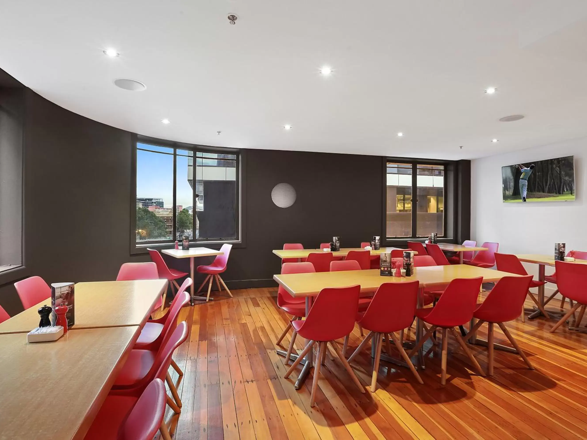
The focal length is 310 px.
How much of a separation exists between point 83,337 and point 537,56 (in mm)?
3961

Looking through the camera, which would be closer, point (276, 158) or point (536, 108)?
point (536, 108)

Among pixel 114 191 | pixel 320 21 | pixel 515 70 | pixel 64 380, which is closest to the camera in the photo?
pixel 64 380

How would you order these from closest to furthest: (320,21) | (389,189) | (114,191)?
(320,21) < (114,191) < (389,189)

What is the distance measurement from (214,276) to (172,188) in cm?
193

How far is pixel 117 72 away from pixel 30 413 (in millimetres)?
2909

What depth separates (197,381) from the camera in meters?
2.77

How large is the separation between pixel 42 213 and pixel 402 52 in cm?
414

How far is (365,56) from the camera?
8.74 feet

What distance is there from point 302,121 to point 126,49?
8.30 feet

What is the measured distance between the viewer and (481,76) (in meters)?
3.07

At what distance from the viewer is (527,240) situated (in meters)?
6.40

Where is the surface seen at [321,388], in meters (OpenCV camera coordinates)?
(0.25, 1.48, 2.71)

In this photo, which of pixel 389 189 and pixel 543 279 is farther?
pixel 389 189

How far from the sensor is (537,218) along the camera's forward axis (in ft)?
20.4

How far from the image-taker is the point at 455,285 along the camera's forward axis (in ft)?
9.18

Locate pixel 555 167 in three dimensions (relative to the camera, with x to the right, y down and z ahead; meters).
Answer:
(4.82, -0.98, 5.81)

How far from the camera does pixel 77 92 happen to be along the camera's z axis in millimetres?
3338

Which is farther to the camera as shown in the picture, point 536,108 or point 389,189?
point 389,189

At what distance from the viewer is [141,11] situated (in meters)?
2.05

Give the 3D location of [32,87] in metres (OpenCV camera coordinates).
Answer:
(-2.79, -1.41, 3.20)

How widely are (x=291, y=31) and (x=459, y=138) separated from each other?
4.36 meters

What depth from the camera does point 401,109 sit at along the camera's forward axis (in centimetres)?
403
